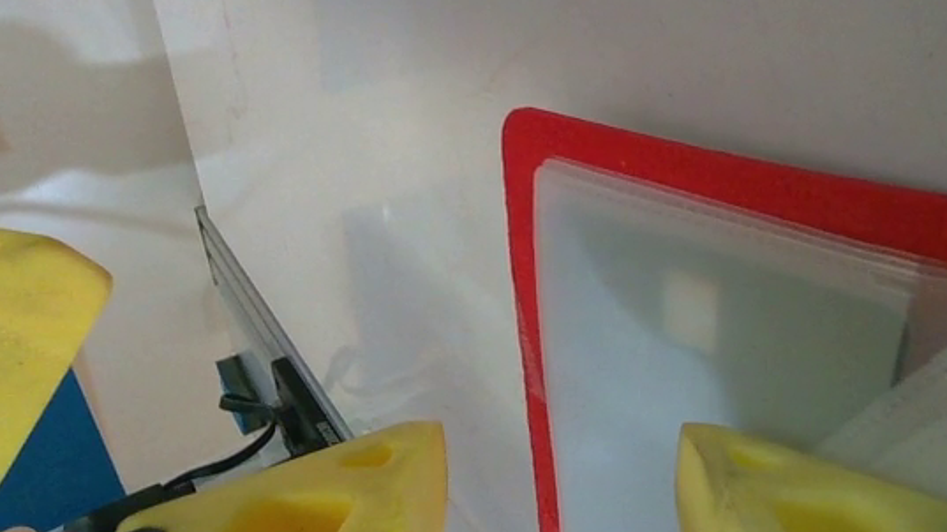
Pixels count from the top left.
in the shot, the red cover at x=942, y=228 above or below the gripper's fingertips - above
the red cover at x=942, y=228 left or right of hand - right
